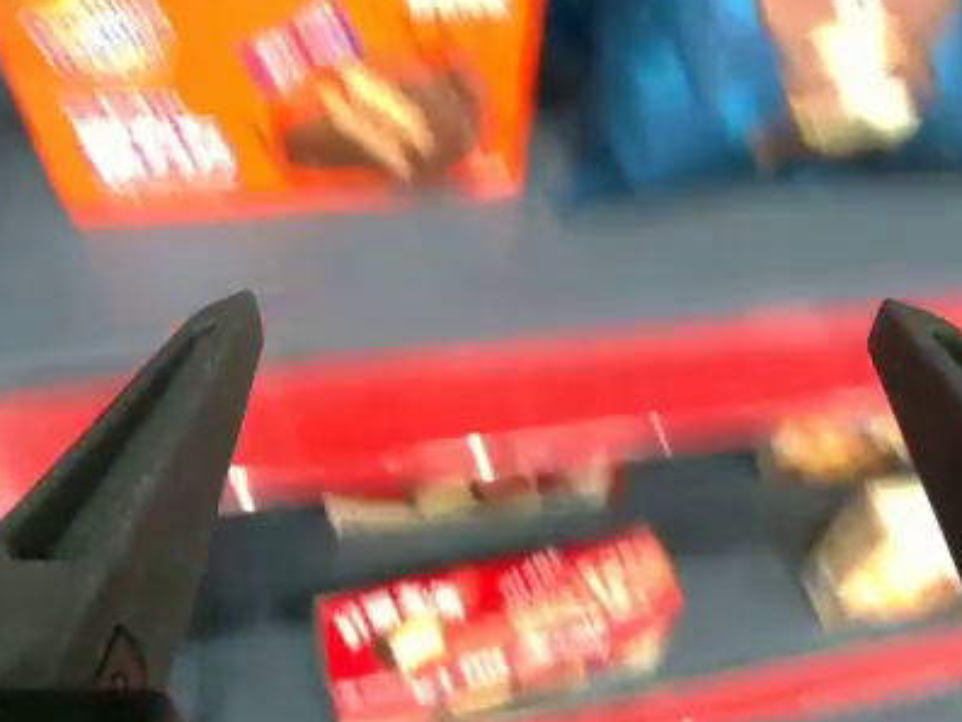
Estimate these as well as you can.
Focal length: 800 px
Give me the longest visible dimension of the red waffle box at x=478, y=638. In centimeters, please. 23.6 centimeters.
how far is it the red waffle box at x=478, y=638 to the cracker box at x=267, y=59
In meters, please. 0.380 meters.
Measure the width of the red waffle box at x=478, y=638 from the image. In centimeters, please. 10.3 centimeters.
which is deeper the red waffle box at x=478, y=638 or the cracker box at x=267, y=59 The red waffle box.
